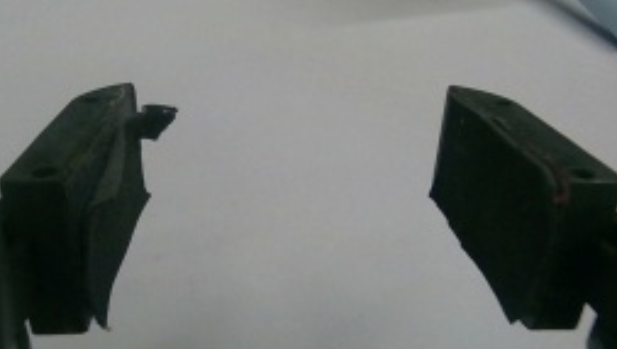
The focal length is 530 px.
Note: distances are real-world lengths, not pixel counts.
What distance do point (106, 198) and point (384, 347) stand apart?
0.101 metres

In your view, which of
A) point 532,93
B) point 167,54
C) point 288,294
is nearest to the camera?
point 288,294

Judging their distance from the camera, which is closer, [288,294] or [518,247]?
[518,247]

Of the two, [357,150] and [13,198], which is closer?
[13,198]

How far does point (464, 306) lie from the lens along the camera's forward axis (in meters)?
0.172

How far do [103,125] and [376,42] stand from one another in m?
0.215

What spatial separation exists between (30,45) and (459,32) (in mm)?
226

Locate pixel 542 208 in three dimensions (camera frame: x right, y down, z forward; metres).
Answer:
(0.035, 0.005, 0.083)

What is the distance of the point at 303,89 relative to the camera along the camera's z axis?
0.786ft

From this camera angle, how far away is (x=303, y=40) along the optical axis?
27.1cm

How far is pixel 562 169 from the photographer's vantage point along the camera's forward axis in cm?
8.1

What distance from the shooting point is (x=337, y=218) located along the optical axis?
18.8cm

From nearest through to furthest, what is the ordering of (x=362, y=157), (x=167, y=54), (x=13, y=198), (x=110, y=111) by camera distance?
1. (x=13, y=198)
2. (x=110, y=111)
3. (x=362, y=157)
4. (x=167, y=54)

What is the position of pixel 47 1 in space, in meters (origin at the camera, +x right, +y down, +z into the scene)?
(-0.133, -0.088, 0.256)

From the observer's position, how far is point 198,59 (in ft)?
0.793

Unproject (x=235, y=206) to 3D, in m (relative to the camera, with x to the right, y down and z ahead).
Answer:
(-0.026, 0.011, 0.183)

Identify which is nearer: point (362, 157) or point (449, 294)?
point (449, 294)

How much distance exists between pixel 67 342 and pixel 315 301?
0.071 meters

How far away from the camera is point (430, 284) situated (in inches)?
6.91

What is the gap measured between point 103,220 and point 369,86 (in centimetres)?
18.4

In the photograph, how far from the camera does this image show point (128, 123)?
0.099 m

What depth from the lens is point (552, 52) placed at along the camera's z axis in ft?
1.007

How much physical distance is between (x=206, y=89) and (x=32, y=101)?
7.0cm
